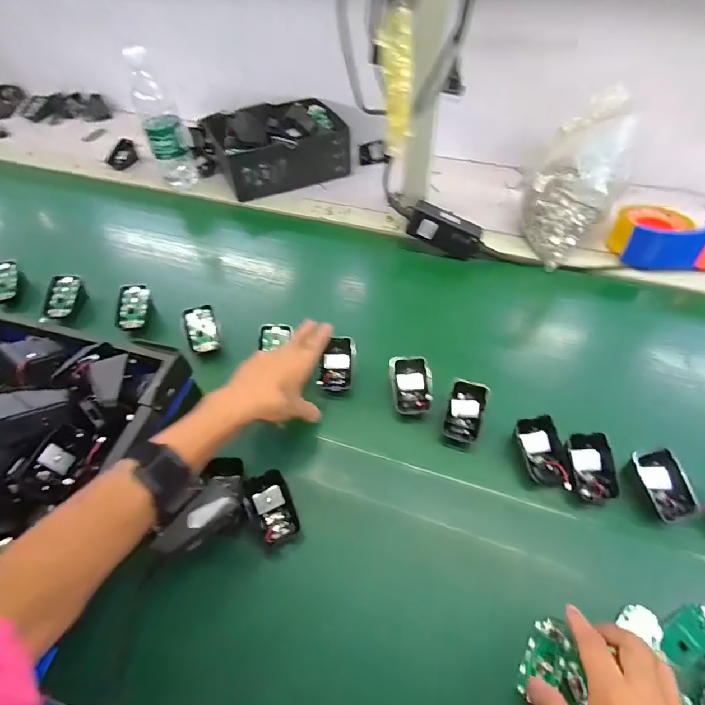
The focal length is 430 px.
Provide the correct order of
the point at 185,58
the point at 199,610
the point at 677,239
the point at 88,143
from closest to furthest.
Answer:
the point at 199,610, the point at 677,239, the point at 88,143, the point at 185,58

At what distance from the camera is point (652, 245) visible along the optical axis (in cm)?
65.6

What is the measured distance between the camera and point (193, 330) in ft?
1.899

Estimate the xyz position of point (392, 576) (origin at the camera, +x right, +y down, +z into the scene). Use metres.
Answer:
(0.046, 0.260, 0.494)

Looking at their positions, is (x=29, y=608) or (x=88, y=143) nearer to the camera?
(x=29, y=608)

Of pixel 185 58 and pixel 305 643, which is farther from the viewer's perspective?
pixel 185 58

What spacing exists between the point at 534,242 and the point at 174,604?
67.9 cm

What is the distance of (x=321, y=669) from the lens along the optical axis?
454 mm

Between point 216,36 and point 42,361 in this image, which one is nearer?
point 42,361

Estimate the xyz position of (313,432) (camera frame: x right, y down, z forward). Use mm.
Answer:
(-48, 99, 525)

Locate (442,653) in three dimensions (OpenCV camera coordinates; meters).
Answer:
(0.096, 0.323, 0.456)

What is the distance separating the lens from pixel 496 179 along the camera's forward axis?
854 millimetres

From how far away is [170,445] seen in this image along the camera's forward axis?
0.352m

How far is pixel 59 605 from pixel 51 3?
1577mm

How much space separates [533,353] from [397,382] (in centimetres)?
43.9

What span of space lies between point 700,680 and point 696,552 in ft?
0.391

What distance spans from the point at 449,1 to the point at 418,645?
0.726 meters

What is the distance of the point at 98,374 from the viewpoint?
17.70 inches

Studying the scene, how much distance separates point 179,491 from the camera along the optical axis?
1.148 ft

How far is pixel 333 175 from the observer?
84.4cm

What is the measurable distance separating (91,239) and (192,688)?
5.025 feet

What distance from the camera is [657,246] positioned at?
0.654 meters

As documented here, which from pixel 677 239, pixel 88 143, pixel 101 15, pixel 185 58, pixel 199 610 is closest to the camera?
pixel 199 610
